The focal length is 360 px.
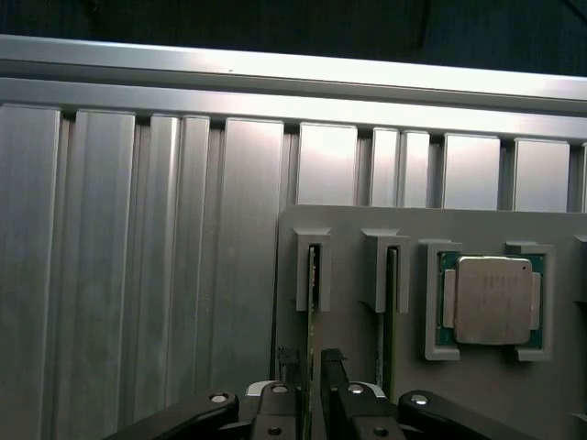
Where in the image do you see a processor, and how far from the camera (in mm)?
(493, 301), 175 mm

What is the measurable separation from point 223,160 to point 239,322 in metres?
0.086

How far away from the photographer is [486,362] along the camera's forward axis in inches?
7.40

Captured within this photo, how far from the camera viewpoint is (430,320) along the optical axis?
178 millimetres

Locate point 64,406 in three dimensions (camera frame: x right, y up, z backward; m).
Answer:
(-0.120, -0.096, -0.187)

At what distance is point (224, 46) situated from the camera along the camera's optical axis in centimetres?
103.5

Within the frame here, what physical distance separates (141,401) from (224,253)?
0.090 m

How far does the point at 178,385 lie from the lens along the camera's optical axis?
19.0 cm

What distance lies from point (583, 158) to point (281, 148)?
6.68 inches

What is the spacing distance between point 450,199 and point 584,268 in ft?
0.255

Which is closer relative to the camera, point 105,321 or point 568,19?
point 105,321

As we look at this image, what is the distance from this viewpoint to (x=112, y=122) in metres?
0.190

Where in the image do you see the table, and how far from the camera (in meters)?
(138, 274), 0.190 meters

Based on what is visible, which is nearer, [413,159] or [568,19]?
[413,159]

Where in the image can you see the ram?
(313, 325)

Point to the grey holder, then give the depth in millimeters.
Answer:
(348,274), 187 millimeters

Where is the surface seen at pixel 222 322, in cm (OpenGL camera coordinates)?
(-3.7, -5.2, -19.0)

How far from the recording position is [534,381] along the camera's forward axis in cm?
18.9

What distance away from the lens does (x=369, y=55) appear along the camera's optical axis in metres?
1.056

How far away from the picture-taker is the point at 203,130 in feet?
0.631
